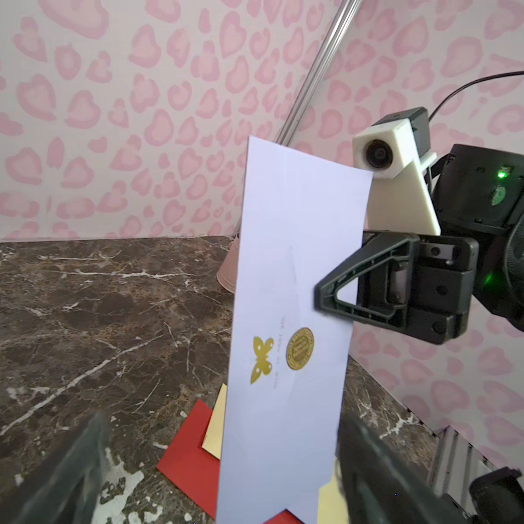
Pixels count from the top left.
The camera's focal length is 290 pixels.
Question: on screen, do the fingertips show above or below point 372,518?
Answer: above

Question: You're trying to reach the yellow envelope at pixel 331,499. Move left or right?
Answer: right

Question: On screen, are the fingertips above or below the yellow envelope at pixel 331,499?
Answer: above

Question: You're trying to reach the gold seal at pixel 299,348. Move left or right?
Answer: right

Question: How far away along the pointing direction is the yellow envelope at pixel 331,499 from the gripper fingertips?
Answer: 160 mm

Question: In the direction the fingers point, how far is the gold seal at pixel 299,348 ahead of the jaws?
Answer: 70 mm

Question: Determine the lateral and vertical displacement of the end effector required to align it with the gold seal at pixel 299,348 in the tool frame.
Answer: right by 46 mm, down by 33 mm

